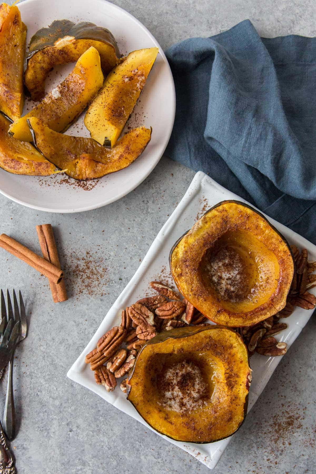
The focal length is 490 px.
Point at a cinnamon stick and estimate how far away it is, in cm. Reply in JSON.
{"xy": [53, 258], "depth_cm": 54.5}
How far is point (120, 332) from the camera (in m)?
0.506
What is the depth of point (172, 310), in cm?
50.8
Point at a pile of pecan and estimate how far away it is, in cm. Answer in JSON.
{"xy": [138, 332], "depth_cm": 50.3}
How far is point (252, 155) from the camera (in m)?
0.494
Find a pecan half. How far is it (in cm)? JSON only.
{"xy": [273, 350], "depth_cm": 49.8}
